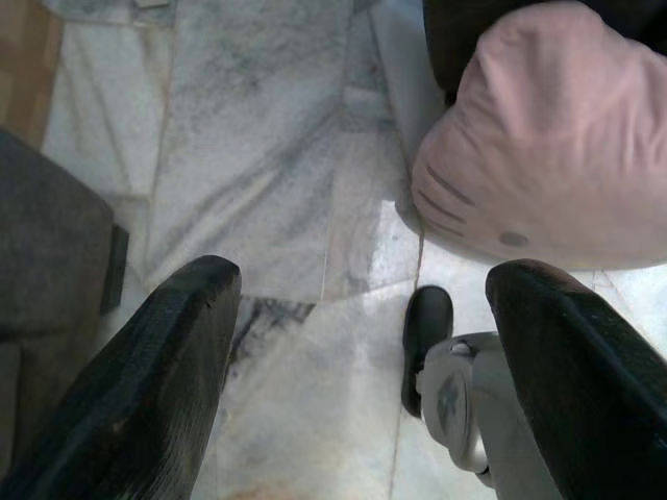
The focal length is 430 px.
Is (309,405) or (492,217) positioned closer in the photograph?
(492,217)

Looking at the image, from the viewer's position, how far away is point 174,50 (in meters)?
0.692

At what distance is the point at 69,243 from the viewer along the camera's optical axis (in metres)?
0.488

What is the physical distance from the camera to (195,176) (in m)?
0.673

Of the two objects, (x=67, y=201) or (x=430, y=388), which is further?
(x=67, y=201)

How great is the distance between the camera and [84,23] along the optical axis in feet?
2.313

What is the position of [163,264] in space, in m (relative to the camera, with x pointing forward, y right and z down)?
(0.664, -0.273, 0.027)

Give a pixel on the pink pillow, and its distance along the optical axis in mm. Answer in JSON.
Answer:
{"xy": [559, 157], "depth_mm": 376}

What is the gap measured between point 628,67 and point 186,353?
421 mm

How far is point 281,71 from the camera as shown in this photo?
26.70 inches

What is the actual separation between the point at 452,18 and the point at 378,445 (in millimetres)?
569

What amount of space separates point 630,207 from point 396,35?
0.444 metres

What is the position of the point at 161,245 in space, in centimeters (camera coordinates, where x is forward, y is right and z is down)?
(66.6, -27.8, -0.3)

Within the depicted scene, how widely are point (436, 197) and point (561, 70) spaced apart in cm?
20.6

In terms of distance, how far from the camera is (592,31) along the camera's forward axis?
0.332 meters

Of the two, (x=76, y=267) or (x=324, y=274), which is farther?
(x=324, y=274)

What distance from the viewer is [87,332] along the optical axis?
551mm

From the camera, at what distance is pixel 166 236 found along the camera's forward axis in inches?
26.26
